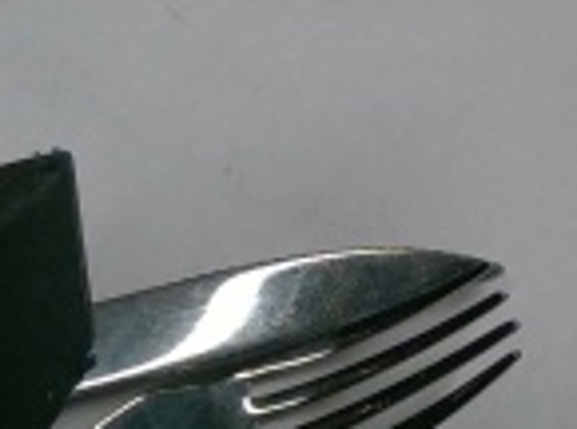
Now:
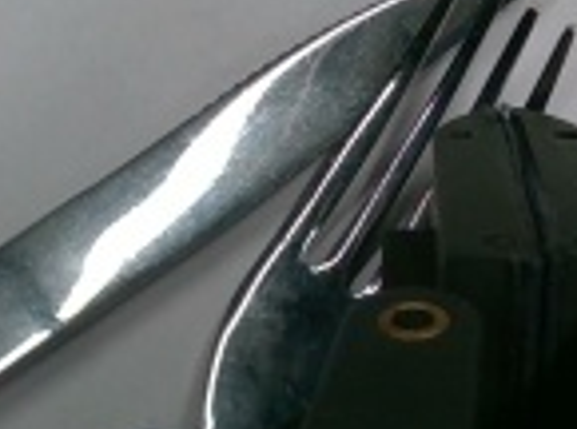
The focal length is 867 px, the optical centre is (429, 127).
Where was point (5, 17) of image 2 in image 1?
out of view
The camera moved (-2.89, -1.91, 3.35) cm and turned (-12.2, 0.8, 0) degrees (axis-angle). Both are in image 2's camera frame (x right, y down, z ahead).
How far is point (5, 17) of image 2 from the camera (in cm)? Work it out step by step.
In image 1: out of view, so can't triangulate
Depth by eye ~ 12.6 cm
